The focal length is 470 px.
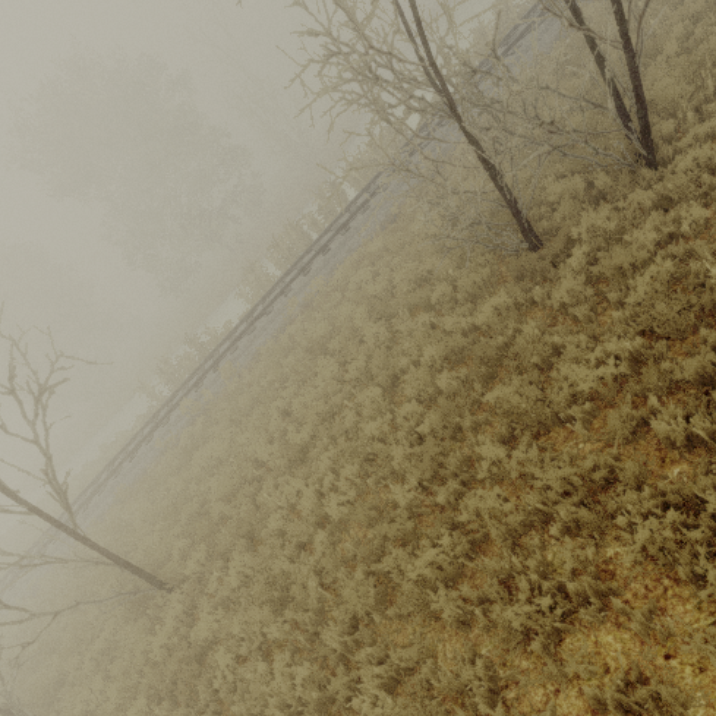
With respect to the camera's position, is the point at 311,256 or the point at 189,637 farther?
the point at 311,256

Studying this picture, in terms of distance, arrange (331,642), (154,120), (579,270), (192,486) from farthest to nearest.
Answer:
(154,120) > (192,486) > (579,270) > (331,642)

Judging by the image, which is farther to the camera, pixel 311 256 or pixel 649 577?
pixel 311 256

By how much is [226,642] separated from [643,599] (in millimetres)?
6108

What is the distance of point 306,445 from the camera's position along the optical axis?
924 cm

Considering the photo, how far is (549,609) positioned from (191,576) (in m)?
7.00

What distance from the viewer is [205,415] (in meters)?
15.8

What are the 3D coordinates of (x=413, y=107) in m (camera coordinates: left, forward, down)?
(-0.79, 7.52, -3.75)

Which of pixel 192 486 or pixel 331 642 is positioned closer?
pixel 331 642

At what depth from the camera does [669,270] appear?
6.20 meters

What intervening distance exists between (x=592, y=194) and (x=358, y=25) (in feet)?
16.5

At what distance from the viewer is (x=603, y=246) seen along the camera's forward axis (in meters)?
7.53

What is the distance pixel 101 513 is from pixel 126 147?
3197 cm

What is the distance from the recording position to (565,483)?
16.5 feet

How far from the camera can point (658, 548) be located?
4.12m

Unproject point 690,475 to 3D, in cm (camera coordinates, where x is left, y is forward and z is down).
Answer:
(-314, 470, 114)

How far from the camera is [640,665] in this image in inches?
153

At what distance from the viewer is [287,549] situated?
7.63 metres

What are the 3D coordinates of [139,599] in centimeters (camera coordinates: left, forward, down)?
(481, 952, 532)

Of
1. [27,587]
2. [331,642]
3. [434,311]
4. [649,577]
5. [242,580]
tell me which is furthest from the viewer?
[27,587]

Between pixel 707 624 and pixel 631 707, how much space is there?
89cm

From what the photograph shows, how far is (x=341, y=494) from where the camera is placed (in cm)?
775

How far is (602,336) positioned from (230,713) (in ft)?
24.6
